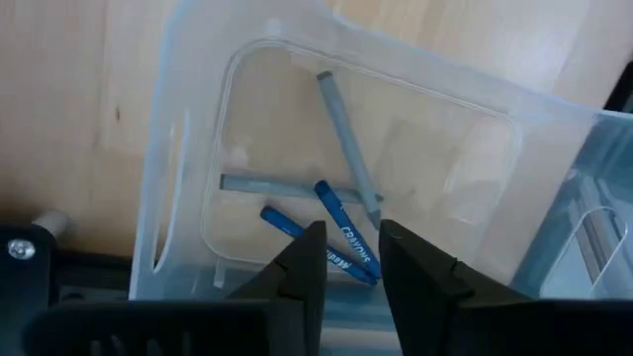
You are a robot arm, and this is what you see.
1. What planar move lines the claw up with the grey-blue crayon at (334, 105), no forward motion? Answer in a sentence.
To point right at the grey-blue crayon at (334, 105), I need to shift 3 millimetres to the left and 36 millimetres up.
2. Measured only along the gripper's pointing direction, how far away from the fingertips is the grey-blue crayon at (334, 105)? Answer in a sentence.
The grey-blue crayon at (334, 105) lies ahead of the gripper tips, along the gripper axis, by 73 millimetres.
